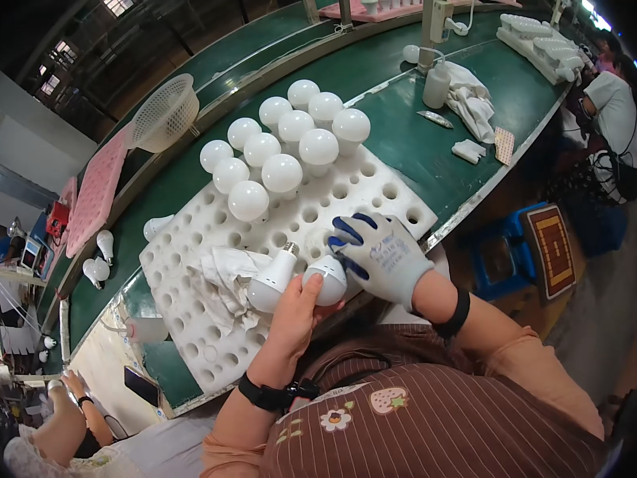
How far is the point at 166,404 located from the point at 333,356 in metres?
0.499

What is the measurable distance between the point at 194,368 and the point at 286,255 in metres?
0.298

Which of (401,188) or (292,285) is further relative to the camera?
(401,188)

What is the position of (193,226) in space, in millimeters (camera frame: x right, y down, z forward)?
(-262, -28, 467)

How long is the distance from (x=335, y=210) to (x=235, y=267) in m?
0.195

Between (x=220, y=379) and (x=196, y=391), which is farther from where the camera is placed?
(x=196, y=391)

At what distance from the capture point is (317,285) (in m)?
0.317

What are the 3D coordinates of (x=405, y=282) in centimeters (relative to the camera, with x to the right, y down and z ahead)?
(10.5, 5.1, 27.6)

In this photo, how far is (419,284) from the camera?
27.3 cm

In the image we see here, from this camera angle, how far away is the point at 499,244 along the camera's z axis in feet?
2.953

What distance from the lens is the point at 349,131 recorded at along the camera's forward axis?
388mm

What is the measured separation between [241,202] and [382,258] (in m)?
0.225

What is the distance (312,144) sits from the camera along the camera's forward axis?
376mm

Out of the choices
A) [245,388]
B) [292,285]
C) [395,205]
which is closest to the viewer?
[245,388]

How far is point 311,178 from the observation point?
1.472 ft

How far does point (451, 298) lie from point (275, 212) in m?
0.329

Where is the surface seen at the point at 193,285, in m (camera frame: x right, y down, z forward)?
(-0.239, 0.088, 0.418)

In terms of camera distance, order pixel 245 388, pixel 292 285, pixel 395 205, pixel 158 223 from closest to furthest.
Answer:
pixel 245 388 < pixel 292 285 < pixel 395 205 < pixel 158 223

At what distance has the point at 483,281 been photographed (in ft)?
3.068

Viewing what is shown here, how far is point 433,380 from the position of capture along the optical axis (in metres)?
0.212

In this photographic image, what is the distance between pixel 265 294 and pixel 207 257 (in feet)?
0.378

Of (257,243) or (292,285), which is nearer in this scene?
(292,285)

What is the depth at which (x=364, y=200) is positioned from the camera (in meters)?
0.424
